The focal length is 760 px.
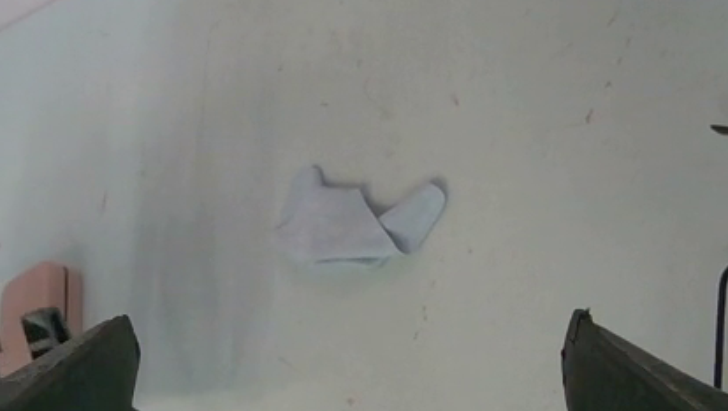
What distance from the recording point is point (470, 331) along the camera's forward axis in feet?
1.374

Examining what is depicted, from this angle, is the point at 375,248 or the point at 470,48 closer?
the point at 375,248

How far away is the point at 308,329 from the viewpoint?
48.2 centimetres

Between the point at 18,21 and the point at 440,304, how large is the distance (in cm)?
65.5

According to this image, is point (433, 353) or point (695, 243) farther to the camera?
point (433, 353)

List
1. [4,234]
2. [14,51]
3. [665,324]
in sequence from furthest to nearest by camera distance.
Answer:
[14,51] > [4,234] > [665,324]

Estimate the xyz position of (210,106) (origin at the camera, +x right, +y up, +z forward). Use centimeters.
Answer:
(-12.4, 7.9, 61.3)

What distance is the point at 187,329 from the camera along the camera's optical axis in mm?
541

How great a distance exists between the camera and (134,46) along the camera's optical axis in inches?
27.73

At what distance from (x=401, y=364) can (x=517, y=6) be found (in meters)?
0.232

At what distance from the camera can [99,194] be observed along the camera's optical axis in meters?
0.658

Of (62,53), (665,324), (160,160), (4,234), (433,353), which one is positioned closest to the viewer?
(665,324)

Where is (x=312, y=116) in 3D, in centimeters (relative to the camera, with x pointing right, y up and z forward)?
(-3.7, 6.2, 54.5)

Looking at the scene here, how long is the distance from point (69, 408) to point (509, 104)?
38.0 centimetres

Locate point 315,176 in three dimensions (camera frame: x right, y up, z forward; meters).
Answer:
(-0.033, 0.019, 0.520)

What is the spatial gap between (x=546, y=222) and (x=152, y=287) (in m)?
0.312

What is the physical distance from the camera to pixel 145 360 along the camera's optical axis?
1.818 feet

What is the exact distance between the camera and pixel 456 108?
47.8 cm

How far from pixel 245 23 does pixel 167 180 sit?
142mm

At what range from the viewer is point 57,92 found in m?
0.757

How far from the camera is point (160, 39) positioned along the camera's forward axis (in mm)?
684

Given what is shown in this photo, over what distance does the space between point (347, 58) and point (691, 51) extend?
0.764 feet

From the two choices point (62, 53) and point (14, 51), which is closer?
point (62, 53)
